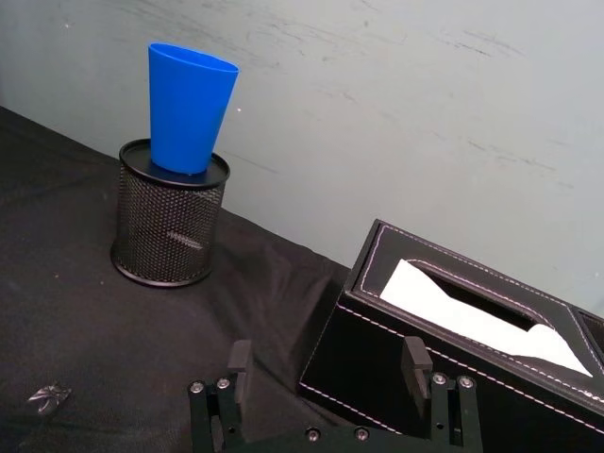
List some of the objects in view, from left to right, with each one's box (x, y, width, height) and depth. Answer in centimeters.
- black mesh pen holder: [111, 139, 118, 148], 27.6 cm
- blue plastic cup: [148, 42, 91, 133], 24.7 cm
- black leather tissue box: [299, 221, 305, 232], 24.1 cm
- white tissue: [380, 260, 212, 118], 24.6 cm

